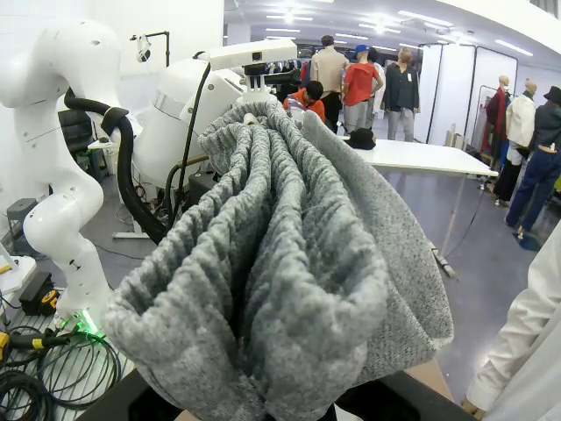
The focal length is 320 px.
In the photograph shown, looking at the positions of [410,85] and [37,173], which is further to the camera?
[410,85]

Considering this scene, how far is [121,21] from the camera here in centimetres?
293.4

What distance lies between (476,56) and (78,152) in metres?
5.713

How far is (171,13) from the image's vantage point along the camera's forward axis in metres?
3.150

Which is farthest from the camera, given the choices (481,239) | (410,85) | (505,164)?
(410,85)

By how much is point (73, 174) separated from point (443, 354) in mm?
1876

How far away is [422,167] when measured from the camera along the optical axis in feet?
5.678

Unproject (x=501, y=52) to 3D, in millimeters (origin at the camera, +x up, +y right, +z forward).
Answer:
(2847, 3779, 3906)

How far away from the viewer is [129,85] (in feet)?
9.056

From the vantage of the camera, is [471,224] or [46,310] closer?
[46,310]

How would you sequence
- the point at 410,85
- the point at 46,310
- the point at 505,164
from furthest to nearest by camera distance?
the point at 410,85, the point at 505,164, the point at 46,310

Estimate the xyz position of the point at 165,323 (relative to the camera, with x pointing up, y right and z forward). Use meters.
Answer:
(-0.021, -0.023, 0.060)

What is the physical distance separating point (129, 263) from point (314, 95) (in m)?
2.504

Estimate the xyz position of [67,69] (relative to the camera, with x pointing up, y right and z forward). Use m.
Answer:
(0.259, -0.368, 0.419)

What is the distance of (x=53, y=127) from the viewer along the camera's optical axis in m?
0.551

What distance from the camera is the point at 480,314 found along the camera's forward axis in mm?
1767

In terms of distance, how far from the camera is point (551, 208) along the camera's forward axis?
10.637 feet

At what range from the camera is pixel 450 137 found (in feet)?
14.165

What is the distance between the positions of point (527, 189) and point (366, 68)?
232.7 cm

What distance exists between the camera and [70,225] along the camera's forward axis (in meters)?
0.600

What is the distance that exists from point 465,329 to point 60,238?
6.807 ft

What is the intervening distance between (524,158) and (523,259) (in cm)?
146.6

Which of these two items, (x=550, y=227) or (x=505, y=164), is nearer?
(x=550, y=227)
